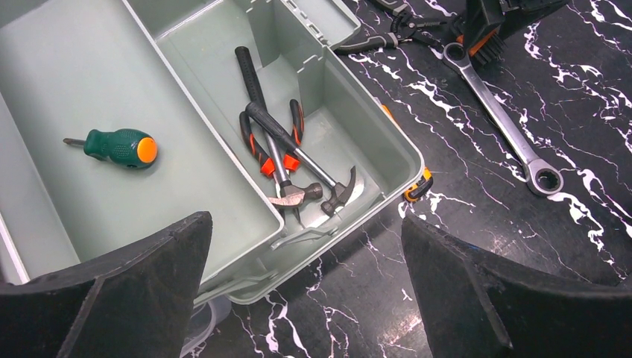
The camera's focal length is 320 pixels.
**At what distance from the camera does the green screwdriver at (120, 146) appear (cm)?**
26.9 cm

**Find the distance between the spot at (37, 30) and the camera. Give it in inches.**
13.5 in

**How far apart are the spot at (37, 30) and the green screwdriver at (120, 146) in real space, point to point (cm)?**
20.4 cm

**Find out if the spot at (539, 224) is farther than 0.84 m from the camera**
nope

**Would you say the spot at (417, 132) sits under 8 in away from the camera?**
nope

